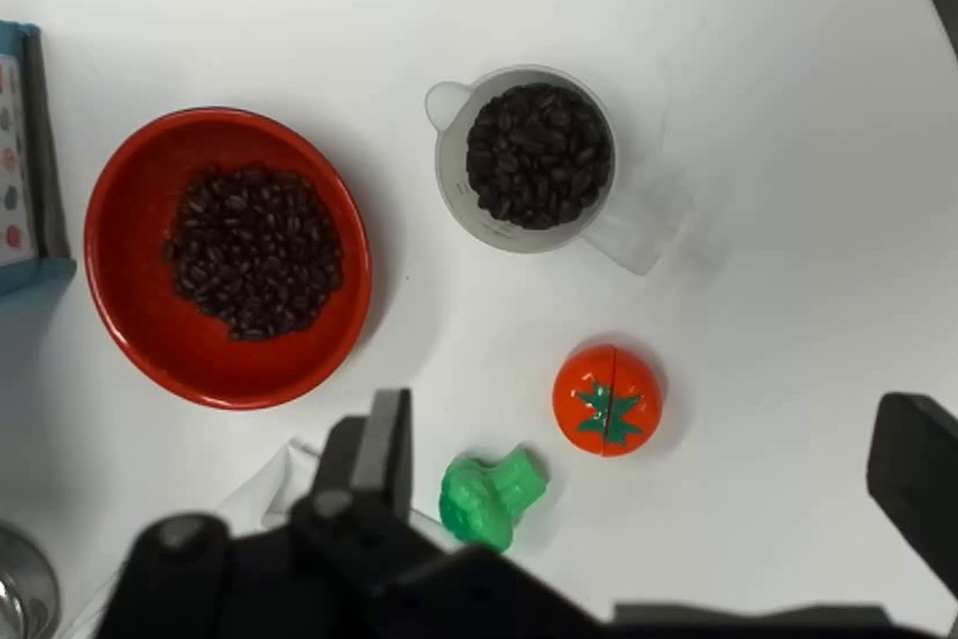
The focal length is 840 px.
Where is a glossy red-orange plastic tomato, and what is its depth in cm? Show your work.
Location: (584, 392)
Endpoints: (553, 386), (661, 413)
Size in pixels = sqrt((661 - 553)^2 + (413 - 386)^2) = 111 px
Physical size: about 5.8 cm
Distance from the camera = focal length * physical size / size in pixels = 840 * 5.8 / 111 = 43.9 cm
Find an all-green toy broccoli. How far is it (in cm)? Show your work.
Location: (477, 501)
Endpoints: (449, 464), (524, 513)
Size in pixels = sqrt((524 - 449)^2 + (513 - 464)^2) = 90 px
Physical size: about 5.1 cm
Distance from the camera = focal length * physical size / size in pixels = 840 * 5.1 / 90 = 47.6 cm
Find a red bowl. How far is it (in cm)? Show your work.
Location: (130, 254)
Endpoints: (228, 109), (228, 408)
Size in pixels = 408 - 109 = 299 px
Physical size: about 16.1 cm
Distance from the camera = focal length * physical size / size in pixels = 840 * 16.1 / 299 = 45.2 cm
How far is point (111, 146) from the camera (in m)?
0.50
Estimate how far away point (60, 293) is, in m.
0.53
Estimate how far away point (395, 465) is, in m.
0.13
